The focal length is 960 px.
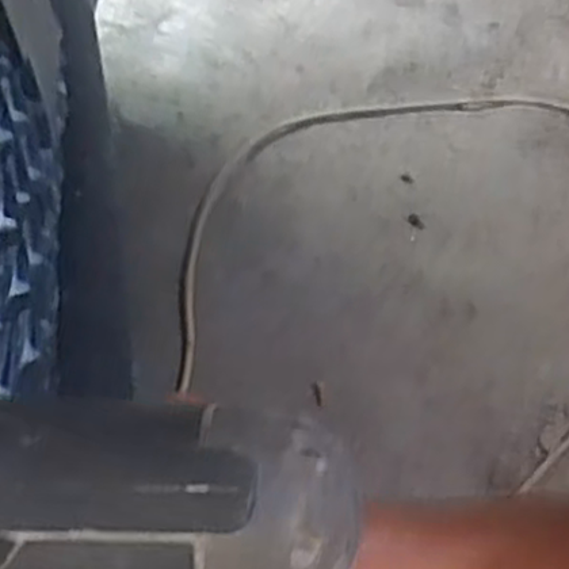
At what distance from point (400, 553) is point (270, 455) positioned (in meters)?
0.114

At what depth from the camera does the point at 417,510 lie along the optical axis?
13.90 inches

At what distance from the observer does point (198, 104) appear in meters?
1.530

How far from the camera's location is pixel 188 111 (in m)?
1.533

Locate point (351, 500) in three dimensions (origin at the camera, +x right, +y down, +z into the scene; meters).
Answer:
(0.018, 0.058, 0.256)

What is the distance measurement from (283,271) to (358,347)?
0.141 m

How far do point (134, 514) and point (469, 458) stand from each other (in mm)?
831

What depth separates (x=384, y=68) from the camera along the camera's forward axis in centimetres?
150.3

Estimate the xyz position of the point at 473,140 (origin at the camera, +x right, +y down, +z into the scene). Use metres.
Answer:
(0.275, -0.208, 1.403)

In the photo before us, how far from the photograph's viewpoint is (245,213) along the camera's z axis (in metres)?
1.283

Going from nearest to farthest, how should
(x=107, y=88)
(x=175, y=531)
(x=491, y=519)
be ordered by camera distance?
(x=175, y=531)
(x=491, y=519)
(x=107, y=88)

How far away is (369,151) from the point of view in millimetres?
1379

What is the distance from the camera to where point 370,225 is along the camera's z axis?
4.236 ft

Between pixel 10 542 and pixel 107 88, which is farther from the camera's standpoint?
pixel 107 88

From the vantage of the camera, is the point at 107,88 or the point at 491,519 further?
the point at 107,88

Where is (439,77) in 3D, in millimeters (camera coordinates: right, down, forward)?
(240, -313, 1498)

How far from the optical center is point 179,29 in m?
1.534

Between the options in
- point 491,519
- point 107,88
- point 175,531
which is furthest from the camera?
point 107,88

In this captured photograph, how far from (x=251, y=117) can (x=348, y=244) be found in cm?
35.7

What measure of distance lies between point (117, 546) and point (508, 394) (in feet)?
3.015

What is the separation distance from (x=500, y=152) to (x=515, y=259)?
0.204 meters

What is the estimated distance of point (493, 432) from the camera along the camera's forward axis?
1.048m
